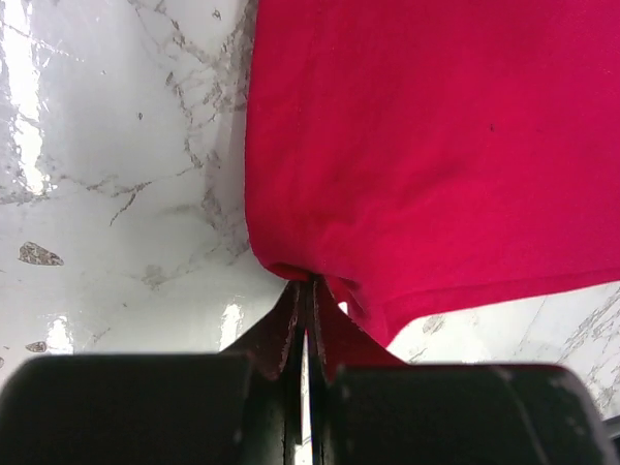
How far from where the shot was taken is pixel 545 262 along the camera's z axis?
203mm

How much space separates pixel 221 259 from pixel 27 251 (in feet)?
0.176

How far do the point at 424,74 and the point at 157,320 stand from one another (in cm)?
11.8

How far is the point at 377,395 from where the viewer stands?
3.2cm

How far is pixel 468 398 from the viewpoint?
0.104ft

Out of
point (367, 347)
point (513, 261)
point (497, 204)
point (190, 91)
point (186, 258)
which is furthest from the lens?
point (513, 261)

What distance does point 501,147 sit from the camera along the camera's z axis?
0.499 feet

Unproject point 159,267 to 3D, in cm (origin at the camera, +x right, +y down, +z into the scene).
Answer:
(-4.7, 1.1, 12.6)

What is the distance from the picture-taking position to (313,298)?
4.71 inches

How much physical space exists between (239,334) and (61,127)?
91 millimetres

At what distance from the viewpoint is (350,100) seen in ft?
0.398

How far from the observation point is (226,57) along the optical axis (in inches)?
4.07

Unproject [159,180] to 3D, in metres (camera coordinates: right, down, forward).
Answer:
(-0.042, -0.015, 0.113)

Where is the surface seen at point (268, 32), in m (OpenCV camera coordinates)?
(-0.011, -0.051, 0.102)

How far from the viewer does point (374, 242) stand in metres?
0.152

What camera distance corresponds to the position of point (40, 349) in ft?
0.410

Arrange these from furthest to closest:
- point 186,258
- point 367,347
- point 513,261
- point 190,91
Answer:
1. point 513,261
2. point 186,258
3. point 190,91
4. point 367,347

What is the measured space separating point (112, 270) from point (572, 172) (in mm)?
185

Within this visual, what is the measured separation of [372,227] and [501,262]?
81 millimetres

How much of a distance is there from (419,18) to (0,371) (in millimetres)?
164

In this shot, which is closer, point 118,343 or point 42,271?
point 42,271

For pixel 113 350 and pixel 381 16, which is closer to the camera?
pixel 381 16
